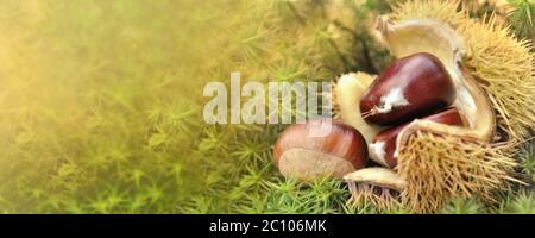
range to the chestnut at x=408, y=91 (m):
0.353
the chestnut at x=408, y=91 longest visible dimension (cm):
3.1
